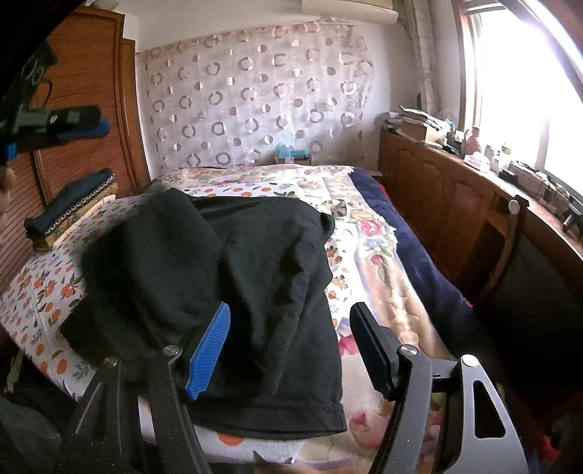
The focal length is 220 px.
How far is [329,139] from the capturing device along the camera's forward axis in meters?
2.02

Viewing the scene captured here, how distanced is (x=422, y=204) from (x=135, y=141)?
2.67 meters

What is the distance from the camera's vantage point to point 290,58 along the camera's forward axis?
1542 mm

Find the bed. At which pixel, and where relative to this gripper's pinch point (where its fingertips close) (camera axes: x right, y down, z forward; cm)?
(357, 233), offset (23.7, -8.6, 65.5)

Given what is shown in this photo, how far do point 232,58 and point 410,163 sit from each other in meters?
1.86

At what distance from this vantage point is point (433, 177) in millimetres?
1245

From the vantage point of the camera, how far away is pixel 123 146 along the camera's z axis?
1081 mm

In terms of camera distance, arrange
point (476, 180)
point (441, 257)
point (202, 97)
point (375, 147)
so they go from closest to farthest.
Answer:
point (476, 180) → point (441, 257) → point (202, 97) → point (375, 147)

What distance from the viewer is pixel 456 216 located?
41.71 inches

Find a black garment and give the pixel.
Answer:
(237, 277)

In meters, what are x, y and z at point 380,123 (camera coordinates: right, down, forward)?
(0.900, -1.247, 1.891)

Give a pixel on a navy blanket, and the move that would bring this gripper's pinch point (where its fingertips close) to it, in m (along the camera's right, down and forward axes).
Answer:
[412, 248], offset (0.430, -0.034, 0.592)

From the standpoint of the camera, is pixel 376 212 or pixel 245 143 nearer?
pixel 376 212

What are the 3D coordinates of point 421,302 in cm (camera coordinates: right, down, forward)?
(35.1, 14.8, 52.3)

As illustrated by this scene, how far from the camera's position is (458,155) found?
3.829 ft

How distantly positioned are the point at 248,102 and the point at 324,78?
0.76 m

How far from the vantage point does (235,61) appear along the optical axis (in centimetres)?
152.7

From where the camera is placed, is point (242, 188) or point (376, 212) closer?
point (376, 212)

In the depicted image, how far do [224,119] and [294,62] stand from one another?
885mm

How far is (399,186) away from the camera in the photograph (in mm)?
1730
